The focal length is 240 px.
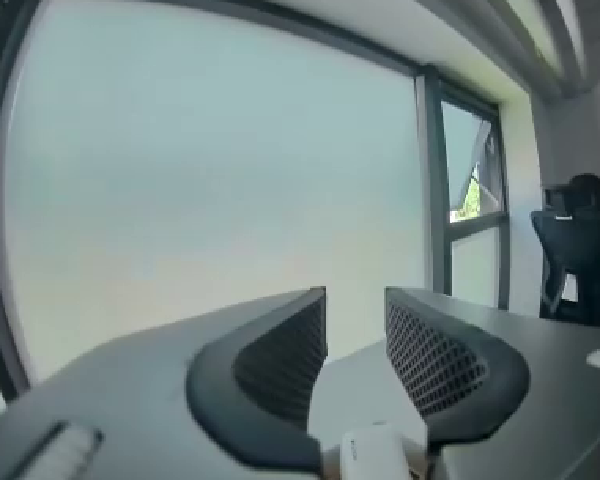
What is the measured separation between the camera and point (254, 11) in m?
0.561

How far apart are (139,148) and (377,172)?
0.833 meters

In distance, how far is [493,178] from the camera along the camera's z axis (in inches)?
53.43

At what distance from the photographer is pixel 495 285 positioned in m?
1.519

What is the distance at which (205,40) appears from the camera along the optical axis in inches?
22.57

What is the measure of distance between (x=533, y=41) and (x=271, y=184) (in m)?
1.696

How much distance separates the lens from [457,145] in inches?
49.46

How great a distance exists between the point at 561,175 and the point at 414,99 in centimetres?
204.1

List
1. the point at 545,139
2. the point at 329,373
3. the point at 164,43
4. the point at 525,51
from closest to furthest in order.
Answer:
1. the point at 329,373
2. the point at 164,43
3. the point at 525,51
4. the point at 545,139

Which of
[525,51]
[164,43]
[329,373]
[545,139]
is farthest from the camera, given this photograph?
[545,139]

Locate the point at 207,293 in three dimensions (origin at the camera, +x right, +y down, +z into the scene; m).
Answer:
(-0.269, 0.160, 0.714)

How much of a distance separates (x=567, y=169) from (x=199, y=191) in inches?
116.98

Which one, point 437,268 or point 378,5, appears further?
point 437,268

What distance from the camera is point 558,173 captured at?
4.702 ft

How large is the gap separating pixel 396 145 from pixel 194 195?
835mm

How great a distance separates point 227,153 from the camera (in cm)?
67.7

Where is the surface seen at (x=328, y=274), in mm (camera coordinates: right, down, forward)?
(99, 127, 877)

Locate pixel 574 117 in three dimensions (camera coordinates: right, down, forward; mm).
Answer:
(2622, -1024, 1116)

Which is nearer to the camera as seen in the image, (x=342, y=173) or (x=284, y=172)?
(x=284, y=172)

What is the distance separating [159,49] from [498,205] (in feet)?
6.930

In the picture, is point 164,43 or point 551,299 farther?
point 551,299

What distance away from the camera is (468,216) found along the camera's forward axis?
4.409 feet

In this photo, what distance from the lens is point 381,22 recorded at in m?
0.605
